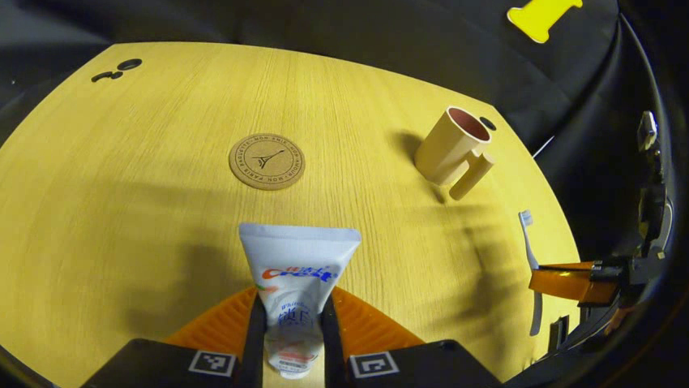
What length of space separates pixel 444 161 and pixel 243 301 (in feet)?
1.01

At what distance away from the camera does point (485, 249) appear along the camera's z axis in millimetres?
331

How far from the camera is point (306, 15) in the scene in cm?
39.1

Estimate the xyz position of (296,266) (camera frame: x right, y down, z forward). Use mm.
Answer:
(-18, 33, 99)

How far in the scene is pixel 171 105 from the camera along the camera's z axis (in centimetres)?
28.9

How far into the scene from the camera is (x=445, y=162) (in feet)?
1.09

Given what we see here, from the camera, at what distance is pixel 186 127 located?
0.912ft

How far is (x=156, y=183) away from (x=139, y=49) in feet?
1.39

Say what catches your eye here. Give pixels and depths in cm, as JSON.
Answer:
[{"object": "white plastic tube", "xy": [297, 275], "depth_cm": 10.2}, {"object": "woodgrain desk", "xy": [119, 200], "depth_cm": 19.2}]

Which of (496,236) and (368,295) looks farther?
(496,236)

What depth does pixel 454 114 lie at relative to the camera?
34.0cm

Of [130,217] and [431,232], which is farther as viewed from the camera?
[431,232]

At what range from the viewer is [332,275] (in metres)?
0.10

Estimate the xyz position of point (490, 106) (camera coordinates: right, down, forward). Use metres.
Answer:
(0.479, -0.292, 0.687)

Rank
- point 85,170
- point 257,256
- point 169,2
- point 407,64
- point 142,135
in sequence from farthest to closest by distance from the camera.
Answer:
point 407,64
point 169,2
point 142,135
point 85,170
point 257,256

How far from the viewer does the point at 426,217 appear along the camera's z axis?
32.7 cm

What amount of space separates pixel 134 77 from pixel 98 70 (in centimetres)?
11.6

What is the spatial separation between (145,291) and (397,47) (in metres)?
0.65
